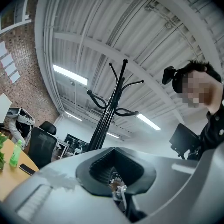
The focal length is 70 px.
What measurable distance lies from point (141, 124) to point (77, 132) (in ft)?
14.14

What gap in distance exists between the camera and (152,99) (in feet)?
6.46

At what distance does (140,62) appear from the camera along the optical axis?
4.216 ft

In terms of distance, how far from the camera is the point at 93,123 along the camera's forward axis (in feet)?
16.56

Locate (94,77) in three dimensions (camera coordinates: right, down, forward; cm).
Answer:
(-58.2, -112.9, 200.6)

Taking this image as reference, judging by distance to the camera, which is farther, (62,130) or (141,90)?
(62,130)

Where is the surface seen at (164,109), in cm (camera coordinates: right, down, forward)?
(192.3, -12.1, 205.0)

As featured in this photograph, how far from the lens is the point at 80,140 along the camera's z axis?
4.31m

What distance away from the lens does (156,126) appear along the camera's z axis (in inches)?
77.55

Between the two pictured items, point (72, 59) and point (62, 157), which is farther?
point (62, 157)

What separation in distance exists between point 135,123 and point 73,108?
3.52m

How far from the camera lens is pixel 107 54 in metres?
1.15

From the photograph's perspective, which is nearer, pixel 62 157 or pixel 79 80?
pixel 79 80

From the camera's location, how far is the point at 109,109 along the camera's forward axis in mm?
304

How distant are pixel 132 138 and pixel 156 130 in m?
1.79

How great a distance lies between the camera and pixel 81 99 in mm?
3128

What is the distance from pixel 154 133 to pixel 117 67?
3.42 metres
